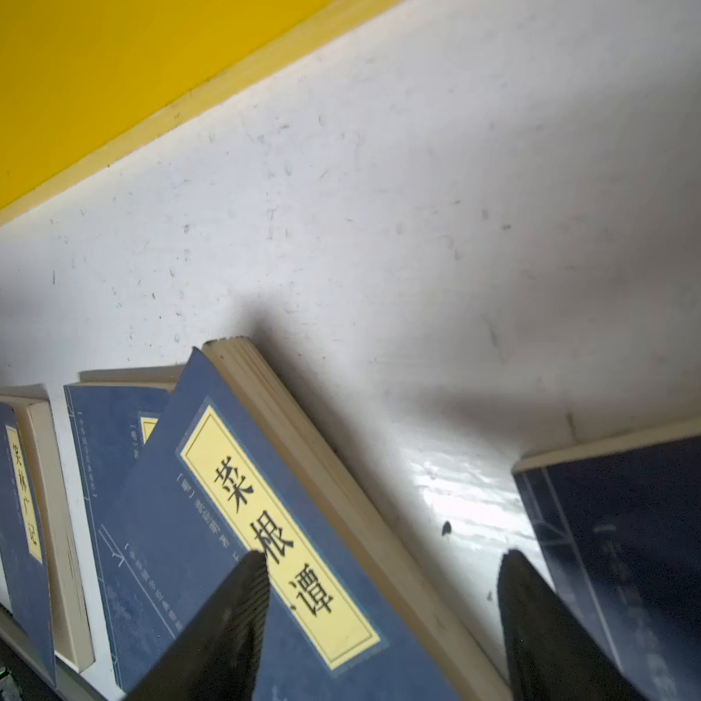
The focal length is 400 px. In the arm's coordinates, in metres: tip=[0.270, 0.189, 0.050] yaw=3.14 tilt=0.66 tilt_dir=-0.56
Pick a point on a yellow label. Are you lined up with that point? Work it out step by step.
Yellow label: at (337, 629)
Spot straight below the gripper: (444, 499)
Gap right in the image ≈ -0.029 m
Gap up in the image ≈ -0.041 m
Image right, in the arm's axes = (cos(yaw), sin(yaw)) = (cos(3.14), sin(3.14)) = (-1.000, 0.002)
Image up, in the arm's axes = (-sin(yaw), cos(yaw)) = (-0.002, -1.000)
Move = gap right × image right + gap up × image up = -0.029 × (-1.000, 0.002) + (-0.041) × (-0.002, -1.000) = (0.029, 0.041) m
Target = tip + move = (0.270, 0.189) + (0.029, 0.041) = (0.299, 0.230) m
Distance to move = √(0.029² + 0.041²) = 0.050 m
Lined up (within 0.02 m)? 0.050 ≥ 0.02, so no
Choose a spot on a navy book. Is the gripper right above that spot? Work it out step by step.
Navy book: at (10, 490)
Spot straight below the gripper: (444, 499)
Gap right in the image ≈ -0.342 m
Gap up in the image ≈ -0.079 m, ignoring height (the point only appears above the landing spot because of the viewpoint)
Image right, in the arm's axes = (cos(yaw), sin(yaw)) = (cos(3.14), sin(3.14)) = (-1.000, 0.002)
Image up, in the arm's axes = (-sin(yaw), cos(yaw)) = (-0.002, -1.000)
Move = gap right × image right + gap up × image up = -0.342 × (-1.000, 0.002) + (-0.079) × (-0.002, -1.000) = (0.342, 0.078) m
Target = tip + move = (0.270, 0.189) + (0.342, 0.078) = (0.612, 0.267) m
Distance to move = √(0.342² + 0.078²) = 0.351 m
Lined up (within 0.02 m)? 0.351 ≥ 0.02, so no
